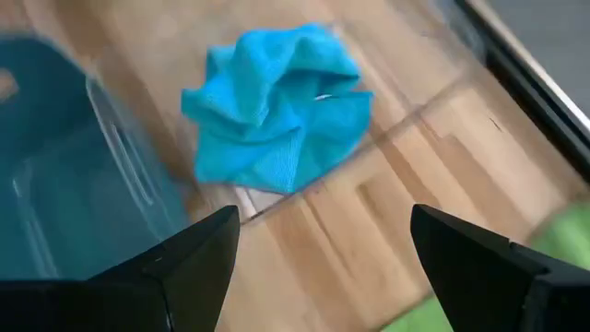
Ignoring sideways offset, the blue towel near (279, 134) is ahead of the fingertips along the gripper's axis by 18.2 cm.
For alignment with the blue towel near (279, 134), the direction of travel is left.
